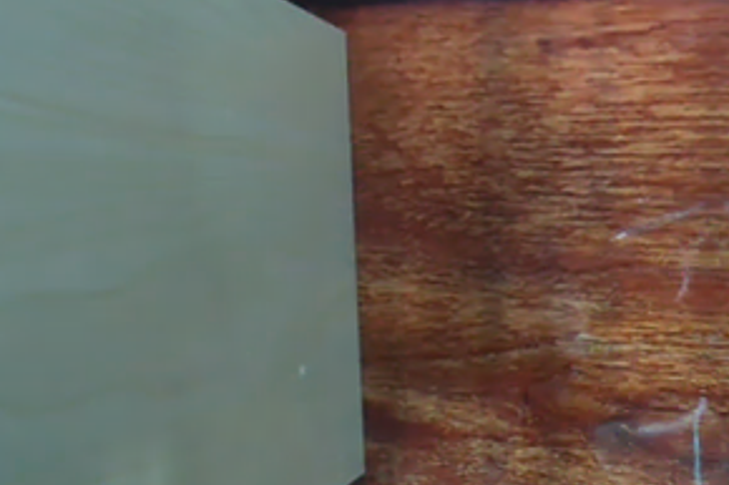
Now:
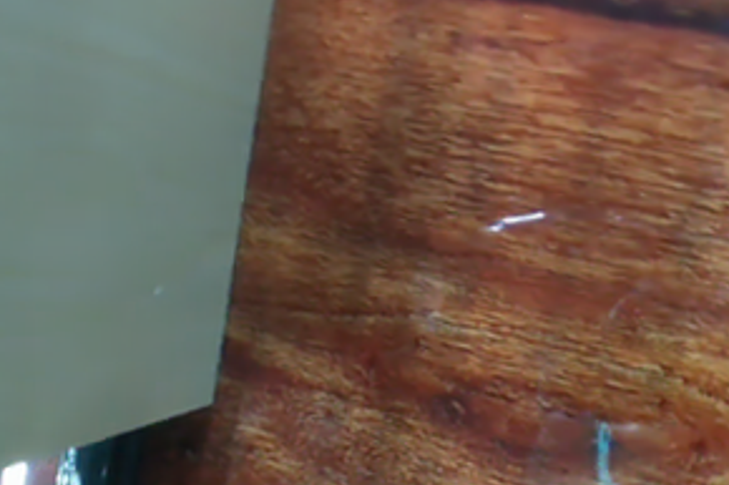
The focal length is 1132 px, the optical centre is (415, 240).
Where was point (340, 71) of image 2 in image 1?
[430, 104]
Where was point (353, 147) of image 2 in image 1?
[459, 179]
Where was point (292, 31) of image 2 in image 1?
[372, 73]
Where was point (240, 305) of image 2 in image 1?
[373, 364]
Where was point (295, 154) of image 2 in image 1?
[401, 198]
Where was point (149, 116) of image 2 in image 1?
[265, 192]
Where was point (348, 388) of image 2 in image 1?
[504, 429]
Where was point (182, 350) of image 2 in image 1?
[331, 426]
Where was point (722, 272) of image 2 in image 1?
out of view
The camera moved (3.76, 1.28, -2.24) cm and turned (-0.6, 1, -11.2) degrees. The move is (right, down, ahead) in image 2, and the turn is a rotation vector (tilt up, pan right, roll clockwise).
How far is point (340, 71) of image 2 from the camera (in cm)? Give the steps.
Match in image 1: (430, 104)
Lens distortion: small
Corrected for the turn = (430, 104) rotated by (0.6, -1, 11.2) degrees = (438, 96)
Disparity in x = 438 - 340 = 98 px
Pixels from centre = 438 - 415 = 23 px
Depth = (focal length * move right - pixels from centre * move ahead) / disparity = (1132 * 3.76 - 23 * (-2.24)) / 98 = (4256.32 - (-51.52)) / 98 = 4307.84 / 98 = 44.0 cm
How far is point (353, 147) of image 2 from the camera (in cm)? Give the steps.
Match in image 1: (459, 179)
Lens distortion: small
Corrected for the turn = (459, 179) rotated by (0.6, -1, 11.2) degrees = (452, 175)
Disparity in x = 452 - 353 = 99 px
Pixels from centre = 452 - 415 = 37 px
Depth = (focal length * move right - pixels from centre * move ahead) / disparity = (1132 * 3.76 - 37 * (-2.24)) / 99 = (4256.32 - (-82.88)) / 99 = 4339.2 / 99 = 43.8 cm
